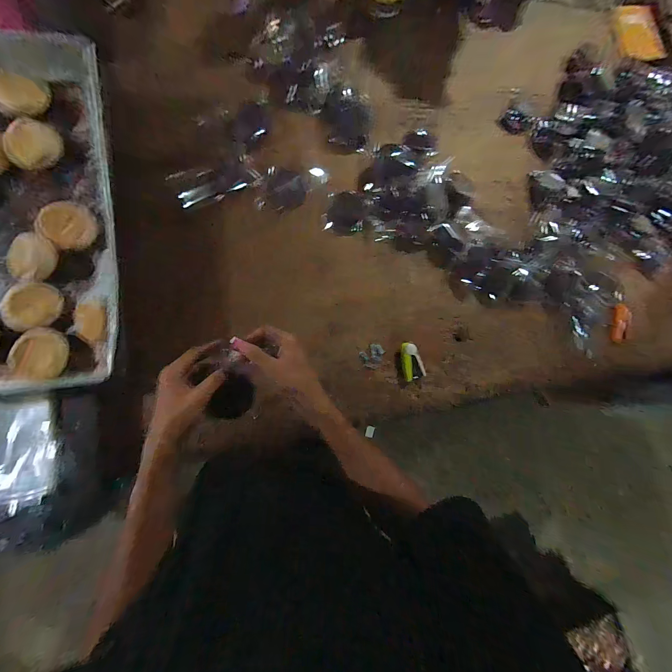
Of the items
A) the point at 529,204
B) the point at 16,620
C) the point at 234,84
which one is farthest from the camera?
the point at 529,204

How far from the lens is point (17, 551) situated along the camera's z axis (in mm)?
469

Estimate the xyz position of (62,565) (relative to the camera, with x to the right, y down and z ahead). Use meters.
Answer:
(-0.449, 0.376, 0.482)

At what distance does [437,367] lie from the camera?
707mm

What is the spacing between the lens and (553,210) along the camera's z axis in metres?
0.780

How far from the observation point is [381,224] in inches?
28.32

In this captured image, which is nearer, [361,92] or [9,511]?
[9,511]

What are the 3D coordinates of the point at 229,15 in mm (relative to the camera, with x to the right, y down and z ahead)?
(-250, -751, 689)

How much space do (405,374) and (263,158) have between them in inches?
24.25

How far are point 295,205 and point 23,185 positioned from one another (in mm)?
505

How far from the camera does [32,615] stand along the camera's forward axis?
0.455 m

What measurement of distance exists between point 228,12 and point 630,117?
42.90 inches

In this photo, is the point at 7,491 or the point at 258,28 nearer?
the point at 7,491

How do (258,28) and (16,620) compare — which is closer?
(16,620)

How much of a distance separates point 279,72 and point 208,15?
20.7cm

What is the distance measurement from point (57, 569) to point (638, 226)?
1569 mm

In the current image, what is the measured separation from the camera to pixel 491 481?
60.0 cm

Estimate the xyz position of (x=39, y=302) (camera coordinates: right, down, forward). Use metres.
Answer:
(-0.514, -0.059, 0.510)

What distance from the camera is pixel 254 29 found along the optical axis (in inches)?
27.43

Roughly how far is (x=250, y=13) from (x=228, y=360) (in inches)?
32.38

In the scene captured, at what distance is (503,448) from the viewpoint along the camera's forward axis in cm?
61.9

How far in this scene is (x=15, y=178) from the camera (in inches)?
21.11

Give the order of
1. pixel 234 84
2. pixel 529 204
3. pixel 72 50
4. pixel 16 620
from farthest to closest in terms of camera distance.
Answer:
1. pixel 529 204
2. pixel 234 84
3. pixel 72 50
4. pixel 16 620
